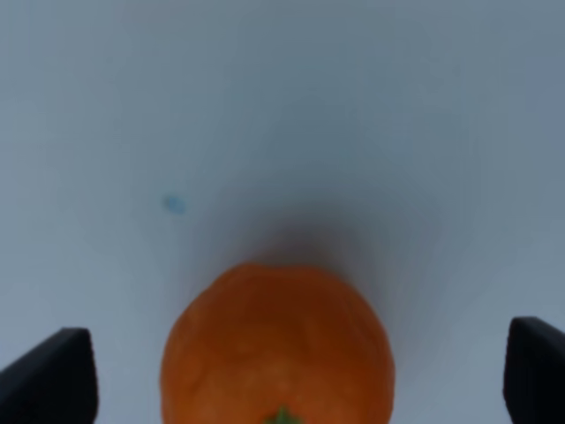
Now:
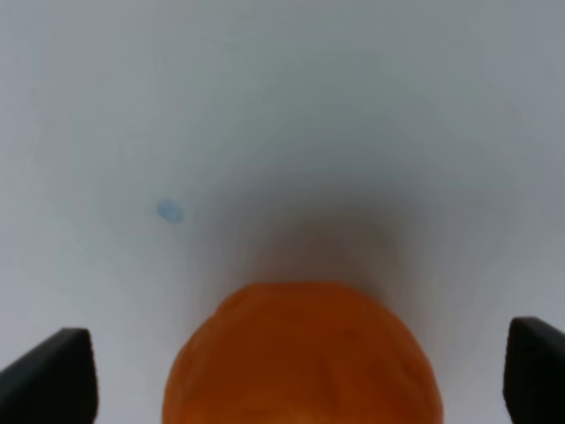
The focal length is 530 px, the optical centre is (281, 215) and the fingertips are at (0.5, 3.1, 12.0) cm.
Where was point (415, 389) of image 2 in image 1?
[370, 346]
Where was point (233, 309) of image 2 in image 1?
[226, 282]
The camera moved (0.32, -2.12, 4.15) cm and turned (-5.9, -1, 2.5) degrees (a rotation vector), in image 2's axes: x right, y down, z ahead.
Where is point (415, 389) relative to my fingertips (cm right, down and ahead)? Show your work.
Same point in image 1: (370, 346)
Lens distortion: small
With the camera's turn undone = (370, 346) rotated by (5.9, 1, -2.5) degrees = (382, 286)
Shift in y = 286 - 389 = -103 px
Pixels from centre = 286 - 215 = 71 px
Depth = (focal length * move down - pixels from centre * move ahead) / shift = (530 * (-2.12) - 71 * 4.15) / (-103) = (-1123.6 - 294.65) / (-103) = -1418.25 / (-103) = 13.8 cm
Right of the camera = (x - centre x) * depth / focal length = (415 - 281) * 13.8 / 530 = 3.5 cm
Down from the camera = (y - centre y) * depth / focal length = (389 - 215) * 13.8 / 530 = 4.5 cm
From the fingertips = (right, down, depth) - fingertips = (3.5, 4.5, 13.8) - (0.5, 3.1, 12.0) = (3.0, 1.4, 1.8) cm
If I closed now, would that point be between the fingertips? no
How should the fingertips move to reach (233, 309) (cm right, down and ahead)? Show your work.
Same point in image 1: (226, 282)
Lens distortion: small
With the camera's turn undone = (226, 282) rotated by (5.9, 1, -2.5) degrees = (237, 229)
Shift in y = 229 - 309 = -80 px
Pixels from centre = 229 - 215 = 14 px
Depth = (focal length * move down - pixels from centre * move ahead) / shift = (530 * (-2.12) - 14 * 4.15) / (-80) = (-1123.6 - 58.1) / (-80) = -1181.7 / (-80) = 14.8 cm
Right of the camera = (x - centre x) * depth / focal length = (233 - 281) * 14.8 / 530 = -1.3 cm
Down from the camera = (y - centre y) * depth / focal length = (309 - 215) * 14.8 / 530 = 2.6 cm
From the fingertips = (right, down, depth) - fingertips = (-1.3, 2.6, 14.8) - (0.5, 3.1, 12.0) = (-1.8, -0.5, 2.8) cm
If I closed now, would that point be between the fingertips? no
